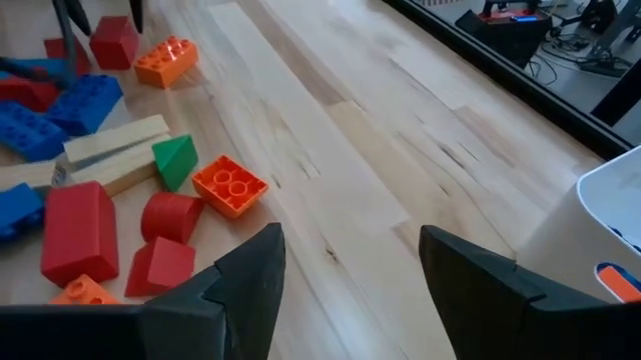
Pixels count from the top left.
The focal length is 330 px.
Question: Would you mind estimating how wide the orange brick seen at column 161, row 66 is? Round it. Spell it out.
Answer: Four centimetres.

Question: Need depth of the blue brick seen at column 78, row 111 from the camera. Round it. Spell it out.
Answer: Twenty-seven centimetres.

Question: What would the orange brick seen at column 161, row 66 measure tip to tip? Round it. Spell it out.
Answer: Seven centimetres.

